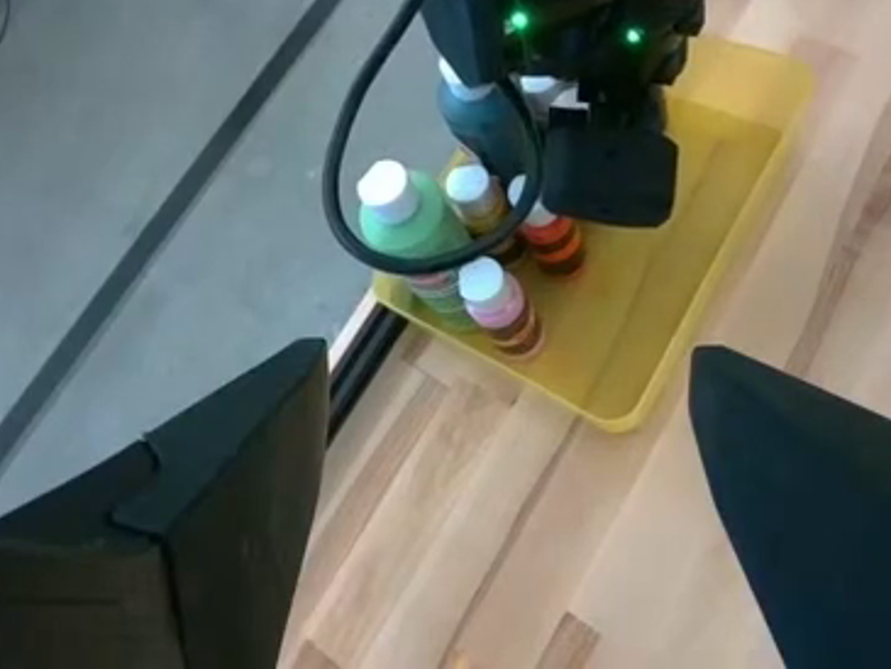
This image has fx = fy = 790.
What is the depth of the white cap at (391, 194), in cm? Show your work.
True size ≈ 3.2 cm
Endpoints: (368, 170), (411, 214)
Apparent size = √((411 - 368)² + (214 - 170)²) = 62 px
Distance = focal length · true size / apparent size = 790 · 3.2 / 62 = 40.8 cm
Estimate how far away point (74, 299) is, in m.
1.81
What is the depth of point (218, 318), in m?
1.66
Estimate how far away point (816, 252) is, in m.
0.49
